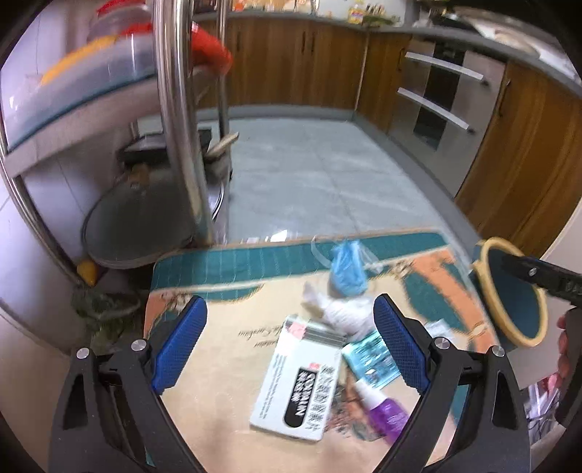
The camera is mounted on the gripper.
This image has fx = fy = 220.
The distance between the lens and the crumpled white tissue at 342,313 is 23 centimetres.
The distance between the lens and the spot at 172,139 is 19 centimetres.
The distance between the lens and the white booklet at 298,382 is 19 centimetres.
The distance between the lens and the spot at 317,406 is 17 centimetres.
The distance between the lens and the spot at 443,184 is 75 centimetres.
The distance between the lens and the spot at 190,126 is 19 centimetres.
